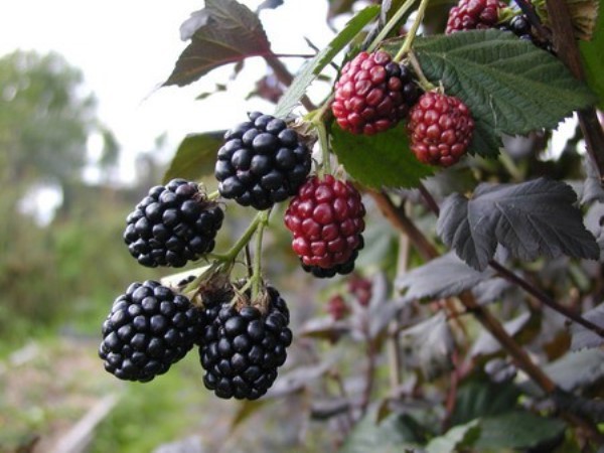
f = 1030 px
Let's figure out how wide the black ripe blackberry located at (x=245, y=346) is.
(1) 2.0 centimetres
(2) 0.9 centimetres
(3) 0.4 centimetres
1
Next: overall length of the black ripe blackberry located at (x=245, y=346).
(1) 2.9 centimetres
(2) 4.1 centimetres
1
Looking at the picture, what's the actual width of the serrated green leaf located at (x=500, y=84)?
(1) 2.8 centimetres
(2) 11.4 centimetres
(3) 5.7 centimetres
1
